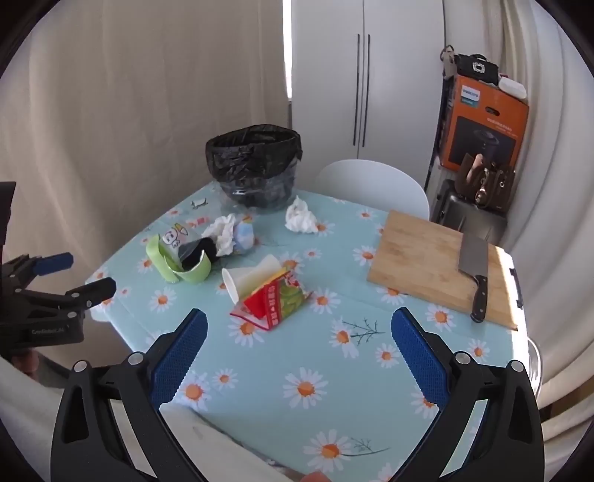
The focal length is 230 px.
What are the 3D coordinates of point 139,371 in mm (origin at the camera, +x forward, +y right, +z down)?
(57, -55, 44)

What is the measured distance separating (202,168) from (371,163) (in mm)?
724

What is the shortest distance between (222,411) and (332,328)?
0.685 ft

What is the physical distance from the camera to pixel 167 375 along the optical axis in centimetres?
6.6

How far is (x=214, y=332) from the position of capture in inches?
13.09

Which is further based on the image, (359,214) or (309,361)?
(359,214)

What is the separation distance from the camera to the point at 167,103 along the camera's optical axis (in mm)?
638

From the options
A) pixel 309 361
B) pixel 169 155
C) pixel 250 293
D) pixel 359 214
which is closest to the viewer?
pixel 309 361

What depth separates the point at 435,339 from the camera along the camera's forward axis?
7.7 centimetres

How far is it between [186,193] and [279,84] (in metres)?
0.945

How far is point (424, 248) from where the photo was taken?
0.445 meters

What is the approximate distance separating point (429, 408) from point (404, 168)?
1.448 m

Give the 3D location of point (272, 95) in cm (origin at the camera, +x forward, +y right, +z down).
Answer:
(119.1, -14.9, -93.7)

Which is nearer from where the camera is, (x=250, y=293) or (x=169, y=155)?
(x=250, y=293)

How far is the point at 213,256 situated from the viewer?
1.365 ft

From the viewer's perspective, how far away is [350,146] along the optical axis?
1431 millimetres

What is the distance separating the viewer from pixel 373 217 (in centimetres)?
56.0

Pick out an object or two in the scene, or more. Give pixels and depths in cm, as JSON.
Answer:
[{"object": "daisy-print counter", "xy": [297, 389], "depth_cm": 26.7}]
